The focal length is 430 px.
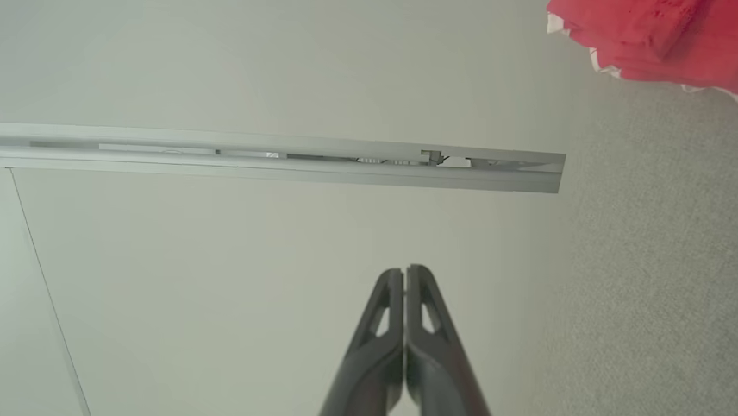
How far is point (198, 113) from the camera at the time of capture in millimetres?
777

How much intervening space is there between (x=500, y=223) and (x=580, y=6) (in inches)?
22.59

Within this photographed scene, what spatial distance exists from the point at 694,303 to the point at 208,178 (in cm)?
77.1

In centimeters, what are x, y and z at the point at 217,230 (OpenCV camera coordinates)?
(-28.9, 4.5, 83.5)

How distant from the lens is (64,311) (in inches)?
36.59

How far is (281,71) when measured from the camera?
0.734 metres

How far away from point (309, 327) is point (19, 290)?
61.9 centimetres

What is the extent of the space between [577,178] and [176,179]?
703mm

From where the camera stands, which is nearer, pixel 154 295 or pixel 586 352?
pixel 586 352

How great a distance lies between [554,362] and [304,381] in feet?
2.179

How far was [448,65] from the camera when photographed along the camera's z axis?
2.273ft

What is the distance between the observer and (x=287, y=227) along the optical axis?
0.815m

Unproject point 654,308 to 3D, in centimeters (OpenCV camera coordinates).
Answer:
(16.1, 5.6, 22.1)

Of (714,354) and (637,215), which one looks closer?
(714,354)

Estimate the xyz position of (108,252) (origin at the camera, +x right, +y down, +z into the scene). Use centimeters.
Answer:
(-51.9, 9.0, 87.6)

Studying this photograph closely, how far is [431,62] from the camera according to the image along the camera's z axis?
0.695 meters

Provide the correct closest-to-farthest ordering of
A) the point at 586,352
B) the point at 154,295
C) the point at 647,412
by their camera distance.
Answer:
the point at 647,412 → the point at 586,352 → the point at 154,295

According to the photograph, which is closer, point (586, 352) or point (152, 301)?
point (586, 352)

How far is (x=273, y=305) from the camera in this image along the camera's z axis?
0.865 meters

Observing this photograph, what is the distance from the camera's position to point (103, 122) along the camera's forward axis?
80.4 centimetres

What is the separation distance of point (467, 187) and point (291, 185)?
0.319 metres

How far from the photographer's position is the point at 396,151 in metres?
0.749

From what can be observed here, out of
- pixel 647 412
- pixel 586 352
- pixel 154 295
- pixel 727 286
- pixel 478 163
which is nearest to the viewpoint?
pixel 727 286
